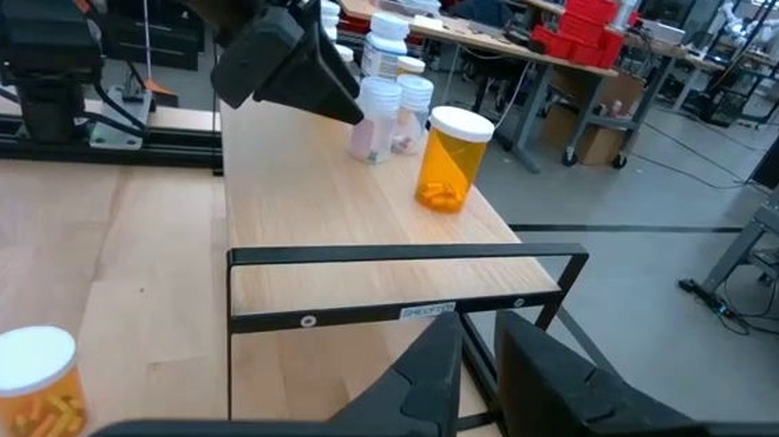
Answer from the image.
Horizontally speaking, is the white cap at (32,351) between the orange medicine bottle at (462,130) and the right edge of the image? Answer in JSON.
Answer:
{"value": "no"}
A tray lid slides in from the camera's right side. Which is hidden last: the white cap at (32,351) or the orange medicine bottle at (462,130)? Answer in JSON.
Answer:
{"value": "the white cap"}
